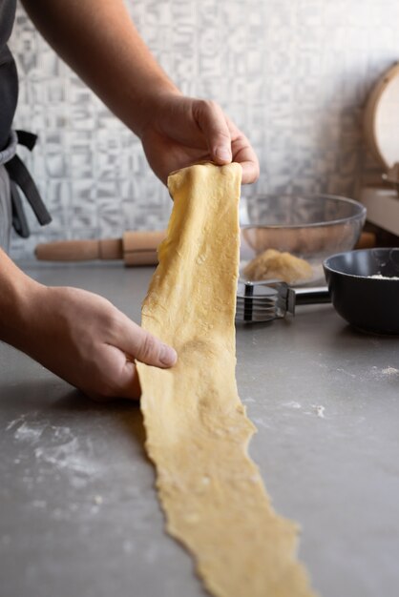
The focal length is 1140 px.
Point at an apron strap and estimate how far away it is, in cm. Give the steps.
Location: (26, 188)
Opposite edges: (20, 131), (29, 235)
Size in the image = √((29 − 20)² + (235 − 131)²) = 104 px
Actual size ≈ 13.4 cm
Depth = focal length × actual size / size in the image = 1140 × 13.4 / 104 = 146.9 cm
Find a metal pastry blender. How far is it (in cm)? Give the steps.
Location: (273, 299)
Opposite edges: (237, 303), (328, 294)
Size in the image = √((328 − 237)² + (303 − 294)²) = 91 px
Actual size ≈ 10.8 cm
Depth = focal length × actual size / size in the image = 1140 × 10.8 / 91 = 135.3 cm
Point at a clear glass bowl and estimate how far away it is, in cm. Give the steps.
Location: (300, 227)
Opposite edges: (241, 229), (363, 225)
Size in the image = √((363 − 241)² + (229 − 225)²) = 122 px
Actual size ≈ 15.9 cm
Depth = focal length × actual size / size in the image = 1140 × 15.9 / 122 = 148.6 cm
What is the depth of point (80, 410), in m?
1.089
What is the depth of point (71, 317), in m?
1.074
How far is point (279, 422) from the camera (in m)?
1.066
